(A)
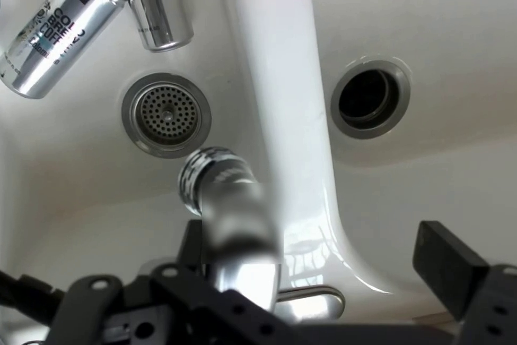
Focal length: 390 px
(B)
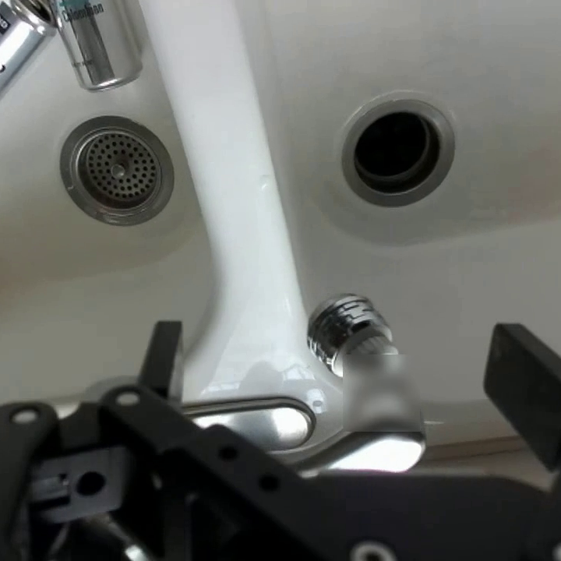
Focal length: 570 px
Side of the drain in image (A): left.
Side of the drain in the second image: left.
